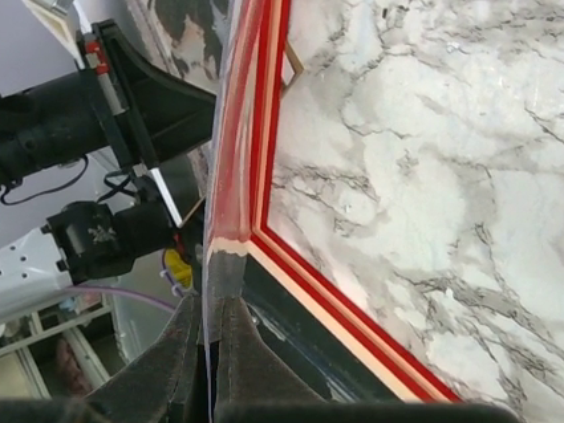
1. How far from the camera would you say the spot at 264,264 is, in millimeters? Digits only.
462
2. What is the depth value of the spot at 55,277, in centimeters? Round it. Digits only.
54
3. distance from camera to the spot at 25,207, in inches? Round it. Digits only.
32
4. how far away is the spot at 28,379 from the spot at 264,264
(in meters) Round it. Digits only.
2.57
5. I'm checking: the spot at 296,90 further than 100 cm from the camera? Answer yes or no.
No
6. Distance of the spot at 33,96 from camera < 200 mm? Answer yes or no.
No
